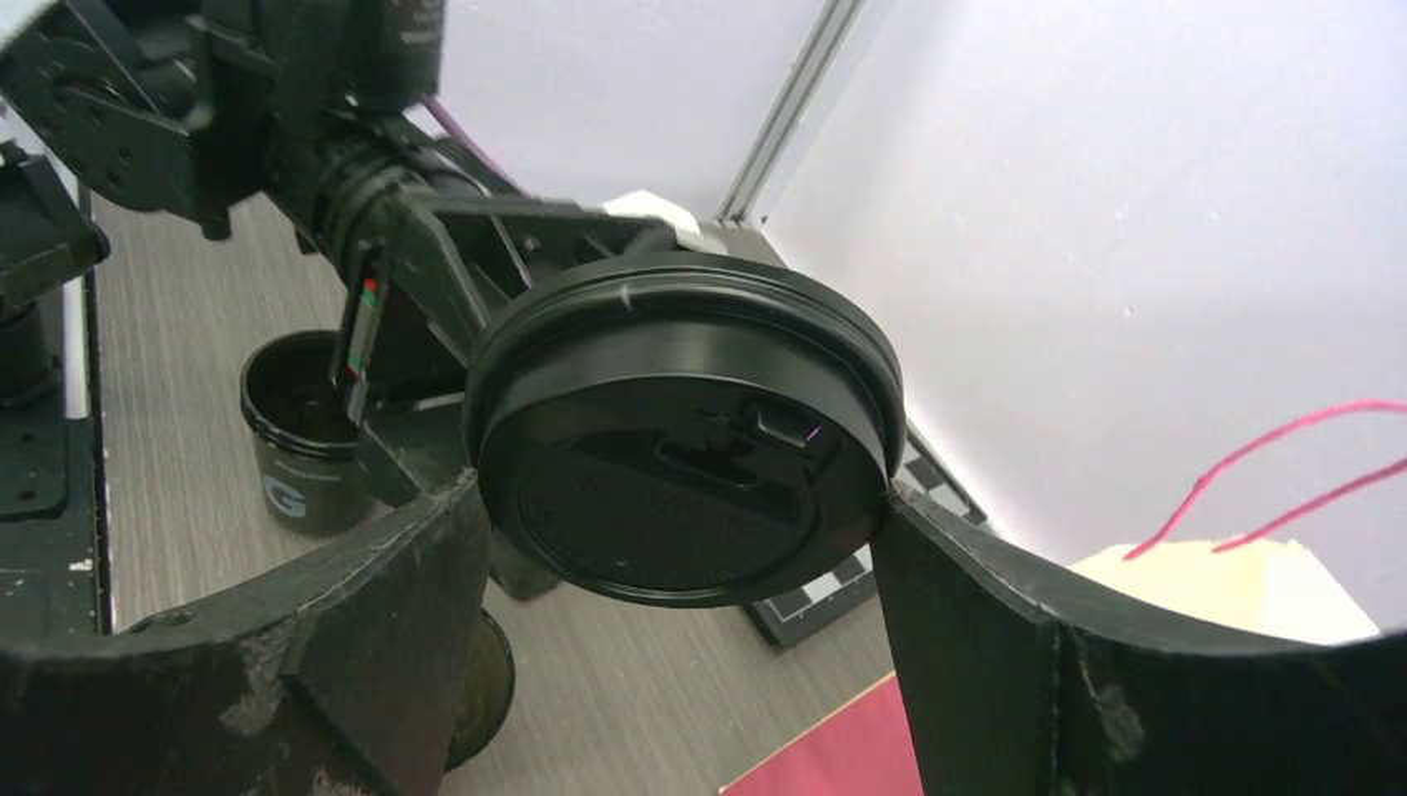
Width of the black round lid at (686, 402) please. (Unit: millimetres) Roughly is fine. ~81mm
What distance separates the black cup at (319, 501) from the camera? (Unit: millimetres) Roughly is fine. ~402mm
